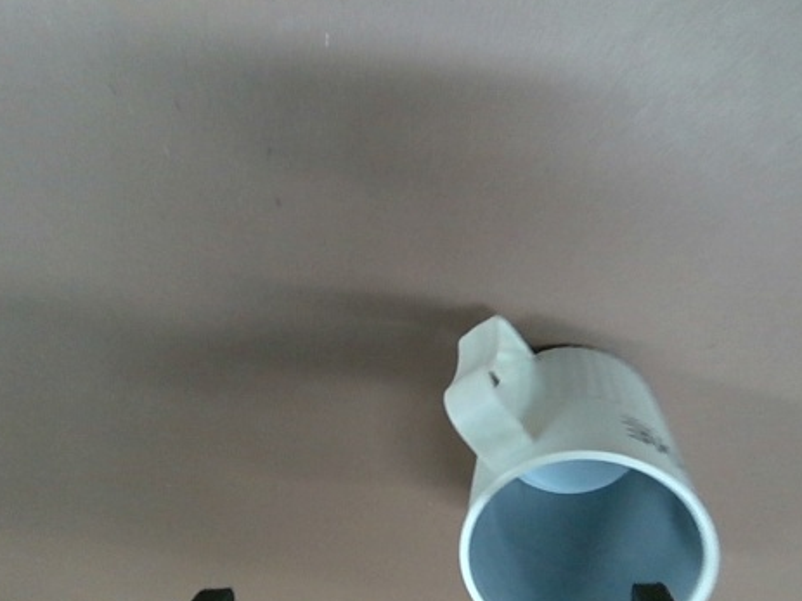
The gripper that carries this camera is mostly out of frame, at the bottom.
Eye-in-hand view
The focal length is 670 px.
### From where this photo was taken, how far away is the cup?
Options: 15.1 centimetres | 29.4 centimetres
29.4 centimetres

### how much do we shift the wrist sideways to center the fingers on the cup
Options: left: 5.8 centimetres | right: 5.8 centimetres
right: 5.8 centimetres

